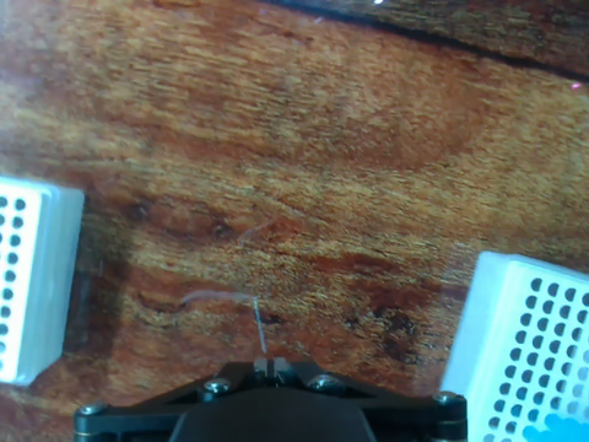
- point [52, 297] depth value (inches): 14
- point [61, 317] distance from point [581, 160] (inches): 14
- real distance point [52, 297] to point [248, 357] (inches): 5
- point [248, 357]/point [514, 297] farther from lens: point [248, 357]
